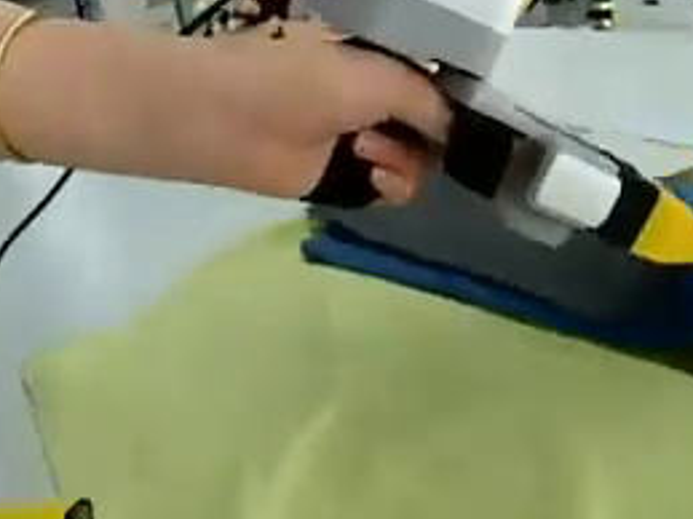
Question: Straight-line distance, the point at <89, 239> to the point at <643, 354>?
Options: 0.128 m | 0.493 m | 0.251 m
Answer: 0.493 m

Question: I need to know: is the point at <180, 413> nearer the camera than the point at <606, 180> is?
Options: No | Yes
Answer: No

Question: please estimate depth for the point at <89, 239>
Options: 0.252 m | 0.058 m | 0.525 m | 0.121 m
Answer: 0.525 m

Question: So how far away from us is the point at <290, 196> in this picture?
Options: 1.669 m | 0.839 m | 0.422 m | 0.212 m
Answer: 0.212 m

